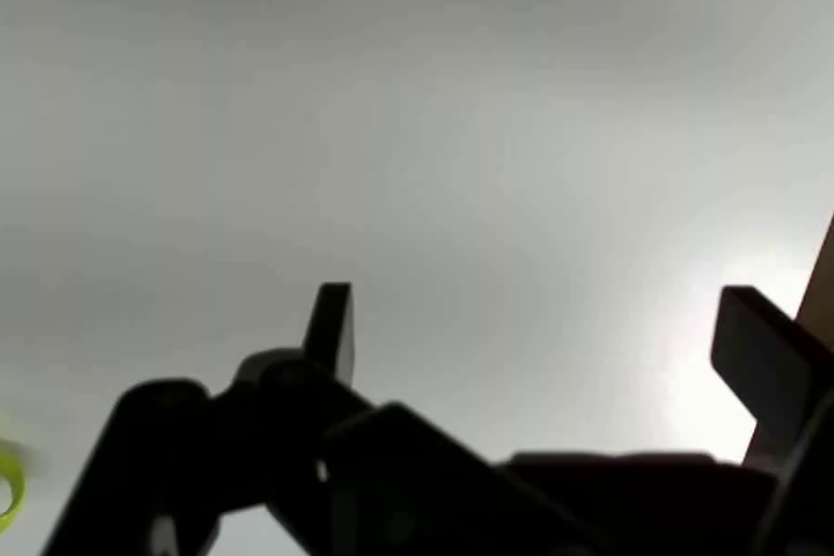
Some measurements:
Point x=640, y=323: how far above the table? 1.9 centimeters.
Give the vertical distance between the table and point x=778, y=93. 3.5 centimeters.
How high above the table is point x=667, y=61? 3.6 centimeters.
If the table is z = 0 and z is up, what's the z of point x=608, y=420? 1.8 centimeters.
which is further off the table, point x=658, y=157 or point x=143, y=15 Point x=658, y=157.
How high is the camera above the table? 44.3 centimeters.
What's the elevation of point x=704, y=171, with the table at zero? 2.9 centimeters.
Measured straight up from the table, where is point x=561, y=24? 1.5 centimeters.
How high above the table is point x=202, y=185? 0.0 centimeters.
